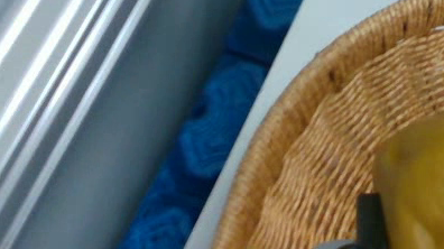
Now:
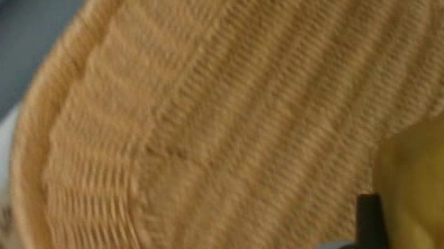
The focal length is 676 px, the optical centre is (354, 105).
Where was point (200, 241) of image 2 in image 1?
out of view
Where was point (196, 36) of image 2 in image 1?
out of view
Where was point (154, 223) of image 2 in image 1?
out of view
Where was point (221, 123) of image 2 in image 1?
out of view
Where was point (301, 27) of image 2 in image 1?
out of view
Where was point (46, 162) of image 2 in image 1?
out of view
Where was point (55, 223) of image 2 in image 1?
out of view
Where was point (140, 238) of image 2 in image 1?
out of view
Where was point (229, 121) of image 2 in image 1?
out of view
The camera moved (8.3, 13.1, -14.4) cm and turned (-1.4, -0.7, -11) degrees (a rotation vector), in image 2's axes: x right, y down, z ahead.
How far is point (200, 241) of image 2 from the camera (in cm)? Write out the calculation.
In image 1: out of view, so can't triangulate
Depth by eye ≈ 42.6 cm
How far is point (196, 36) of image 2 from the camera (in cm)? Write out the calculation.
In image 1: out of view, so can't triangulate
Depth by eye ≈ 47.4 cm
